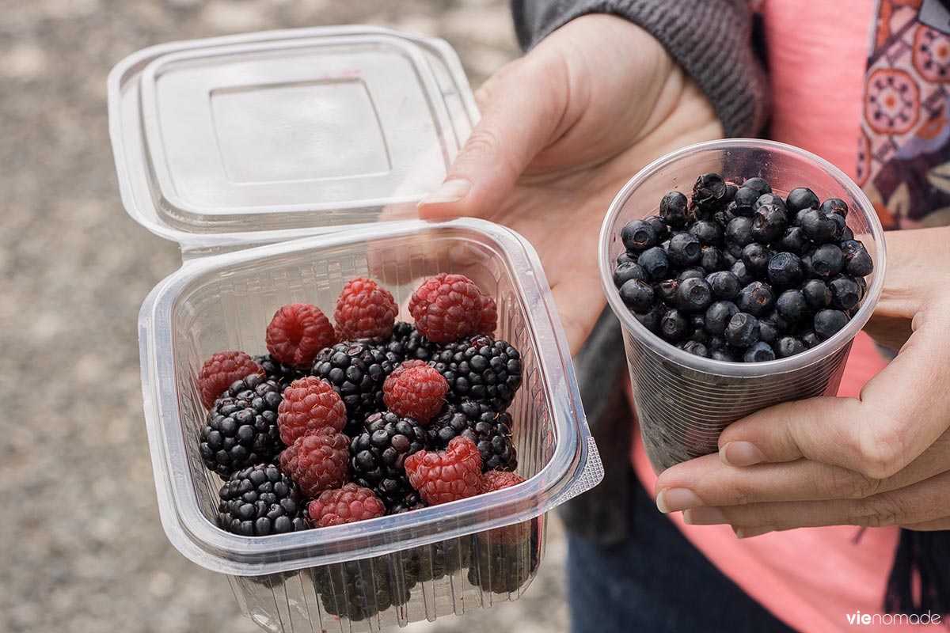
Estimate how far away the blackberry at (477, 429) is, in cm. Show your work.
Opposite edges: (426, 429), (517, 460)
True span ≈ 2.8 cm
Apparent span = √((517 − 426)² + (460 − 429)²) = 96 px
Focal length ≈ 1980 px
Distance = focal length × true span ÷ apparent span = 1980 × 2.8 ÷ 96 = 57.8 cm
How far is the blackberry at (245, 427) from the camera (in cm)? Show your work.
Opposite edges: (272, 379), (223, 479)
True span ≈ 3.3 cm
Apparent span = √((272 − 223)² + (479 − 379)²) = 111 px
Distance = focal length × true span ÷ apparent span = 1980 × 3.3 ÷ 111 = 58.9 cm
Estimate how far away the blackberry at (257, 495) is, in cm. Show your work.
Opposite edges: (217, 521), (307, 521)
True span ≈ 2.6 cm
Apparent span = 307 − 217 = 90 px
Distance = focal length × true span ÷ apparent span = 1980 × 2.6 ÷ 90 = 57.2 cm
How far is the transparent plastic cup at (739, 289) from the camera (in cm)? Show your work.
Opposite edges: (714, 140), (711, 453)
True span ≈ 9.1 cm
Apparent span = √((714 − 711)² + (453 − 140)²) = 313 px
Distance = focal length × true span ÷ apparent span = 1980 × 9.1 ÷ 313 = 57.6 cm
